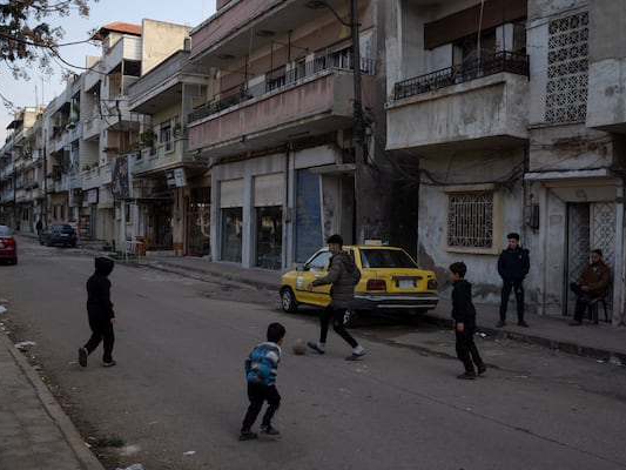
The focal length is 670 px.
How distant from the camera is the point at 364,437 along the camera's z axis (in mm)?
5632

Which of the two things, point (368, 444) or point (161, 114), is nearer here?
point (368, 444)

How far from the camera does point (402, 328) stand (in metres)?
12.7

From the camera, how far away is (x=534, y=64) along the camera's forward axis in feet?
43.9

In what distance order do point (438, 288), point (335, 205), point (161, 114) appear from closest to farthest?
point (438, 288)
point (335, 205)
point (161, 114)

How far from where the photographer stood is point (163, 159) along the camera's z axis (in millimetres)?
32244

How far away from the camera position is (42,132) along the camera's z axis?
74109mm

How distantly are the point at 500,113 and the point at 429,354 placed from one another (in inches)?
223

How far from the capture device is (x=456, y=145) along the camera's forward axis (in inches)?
581

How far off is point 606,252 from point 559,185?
1.57 metres

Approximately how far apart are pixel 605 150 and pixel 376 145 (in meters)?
7.37

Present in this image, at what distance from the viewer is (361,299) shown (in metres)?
11.9

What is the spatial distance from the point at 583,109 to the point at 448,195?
425cm

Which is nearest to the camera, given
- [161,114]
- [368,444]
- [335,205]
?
[368,444]

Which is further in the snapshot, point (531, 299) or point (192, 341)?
point (531, 299)

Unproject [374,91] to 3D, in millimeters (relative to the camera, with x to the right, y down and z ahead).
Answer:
(1688, -3974, 18340)

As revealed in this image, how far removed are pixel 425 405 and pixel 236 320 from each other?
6572 millimetres

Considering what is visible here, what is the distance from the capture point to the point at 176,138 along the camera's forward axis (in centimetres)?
3017

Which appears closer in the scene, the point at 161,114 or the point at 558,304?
the point at 558,304

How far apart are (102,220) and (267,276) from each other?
33755 millimetres

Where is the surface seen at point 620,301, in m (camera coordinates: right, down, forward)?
(5.50, 1.19, 11.77)

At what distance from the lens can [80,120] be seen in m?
54.8

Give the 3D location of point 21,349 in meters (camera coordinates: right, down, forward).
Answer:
(-4.16, 1.64, 9.61)
